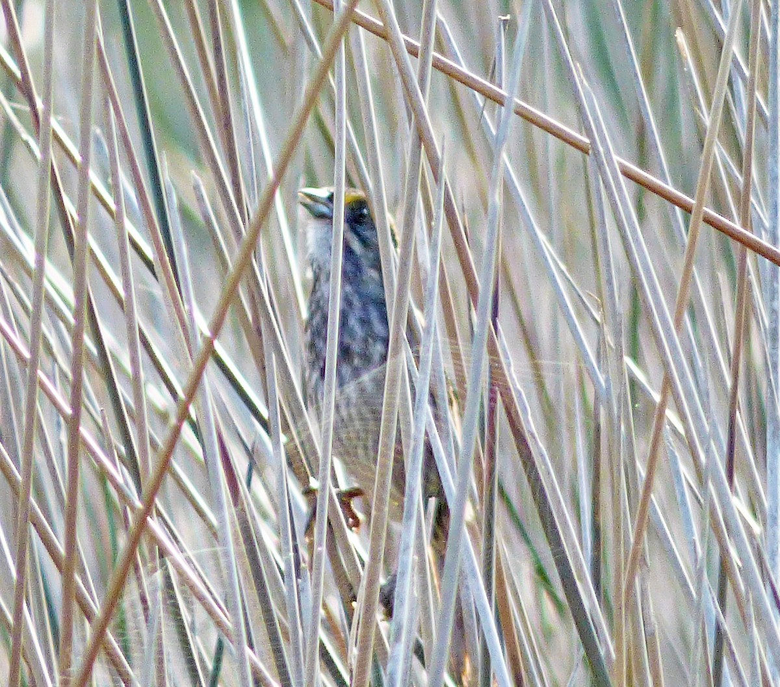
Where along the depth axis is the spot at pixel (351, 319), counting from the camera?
436 millimetres.

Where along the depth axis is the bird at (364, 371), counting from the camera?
423 millimetres.

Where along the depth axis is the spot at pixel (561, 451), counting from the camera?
359 millimetres.

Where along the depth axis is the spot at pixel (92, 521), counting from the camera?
399 millimetres.

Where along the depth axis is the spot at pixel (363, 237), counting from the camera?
456 millimetres.

